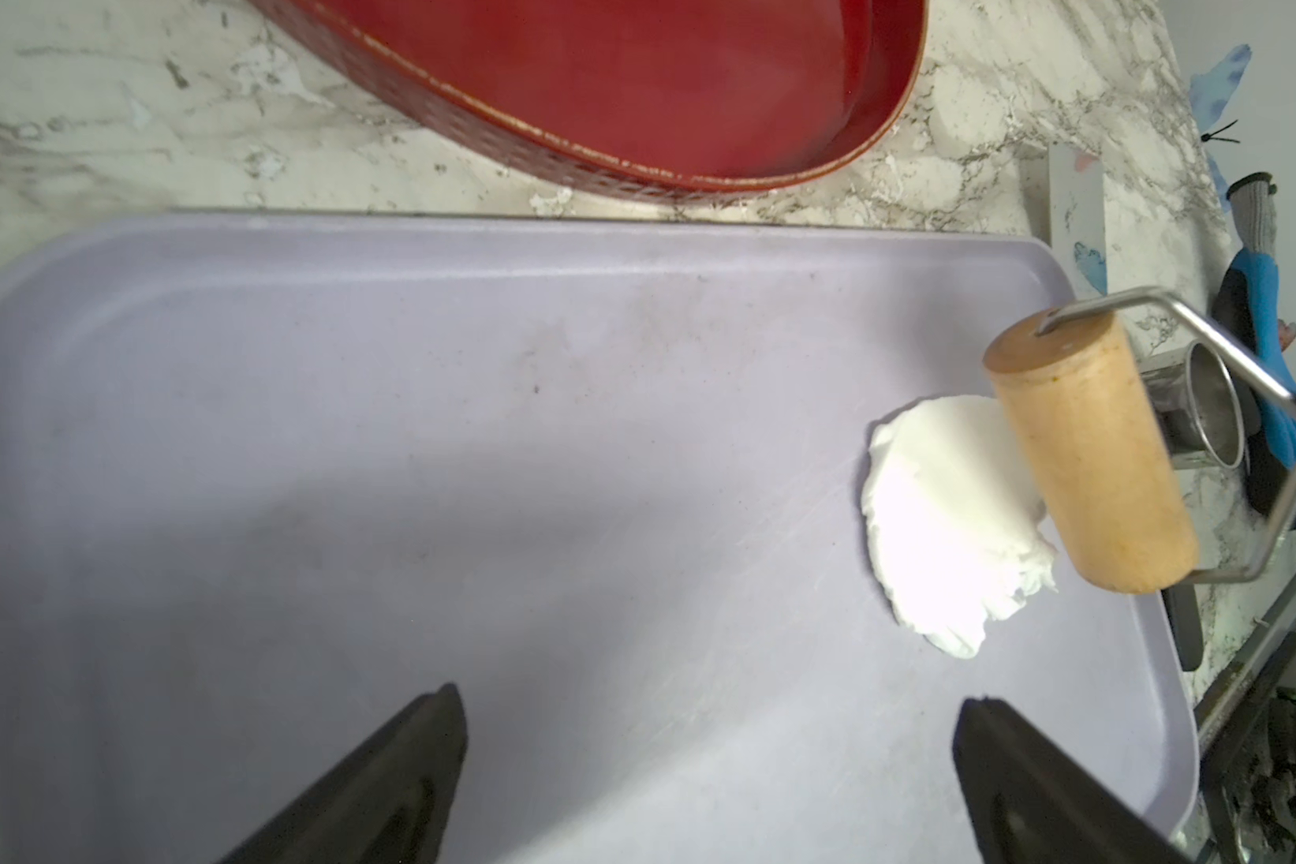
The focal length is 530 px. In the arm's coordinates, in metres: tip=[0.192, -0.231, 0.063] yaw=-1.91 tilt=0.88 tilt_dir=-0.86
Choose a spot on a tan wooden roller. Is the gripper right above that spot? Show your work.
Tan wooden roller: at (1092, 464)
Spot straight below the gripper: (606, 676)
Gap right in the picture ≈ 0.131 m
Gap up in the picture ≈ 0.054 m
Picture right, in the arm's axes = (cos(yaw), sin(yaw)) = (cos(-1.91), sin(-1.91)) = (-0.333, -0.943)
Picture up, in the arm's axes = (-sin(yaw), cos(yaw)) = (0.943, -0.333)
Move = gap right * picture right + gap up * picture up = 0.131 * (-0.333, -0.943) + 0.054 * (0.943, -0.333) = (0.007, -0.142) m
Target = tip + move = (0.192, -0.231) + (0.007, -0.142) = (0.199, -0.373) m
Length of the move = sqrt(0.007^2 + (-0.142)^2) = 0.142 m
Lined up (within 0.02 m)? 0.142 >= 0.02, so no
